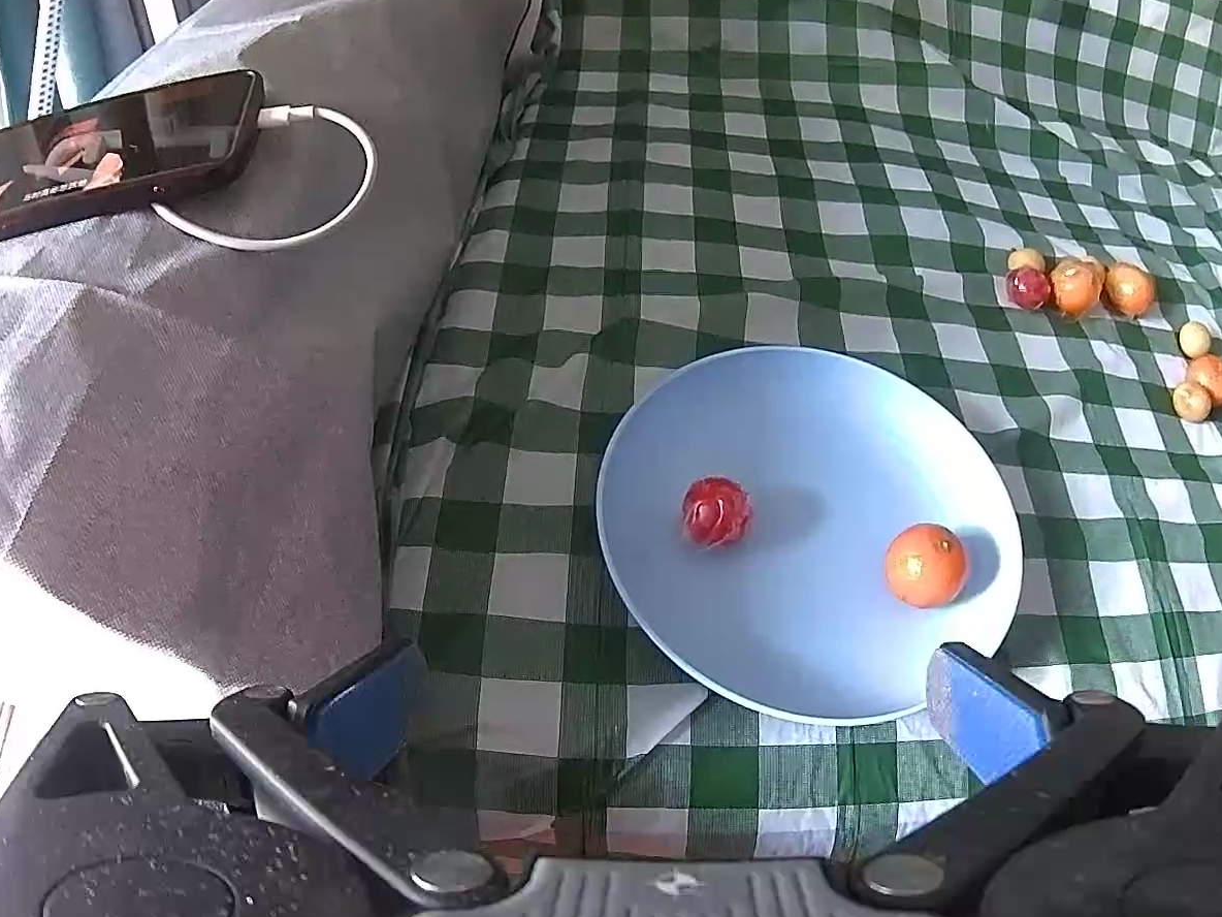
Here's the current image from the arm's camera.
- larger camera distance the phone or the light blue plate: The light blue plate.
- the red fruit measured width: 30 millimeters.
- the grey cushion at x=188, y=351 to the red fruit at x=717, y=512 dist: 216 millimeters.
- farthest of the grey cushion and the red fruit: The red fruit.
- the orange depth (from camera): 317 millimeters.
